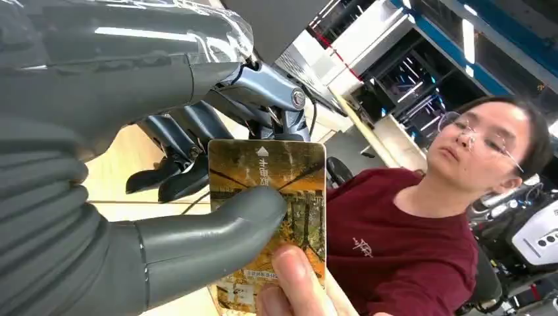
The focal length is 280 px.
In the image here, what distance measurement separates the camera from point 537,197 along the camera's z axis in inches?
56.92

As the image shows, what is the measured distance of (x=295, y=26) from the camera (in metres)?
0.365

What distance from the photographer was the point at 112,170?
0.402 meters

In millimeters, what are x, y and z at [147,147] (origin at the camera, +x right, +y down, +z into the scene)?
(-234, -21, 484)

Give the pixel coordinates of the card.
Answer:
(290, 171)

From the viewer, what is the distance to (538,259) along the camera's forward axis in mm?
1348

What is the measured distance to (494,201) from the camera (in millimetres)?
1529

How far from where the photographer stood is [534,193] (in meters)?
1.469

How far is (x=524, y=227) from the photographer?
55.25 inches

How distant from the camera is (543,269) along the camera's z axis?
135.5 centimetres
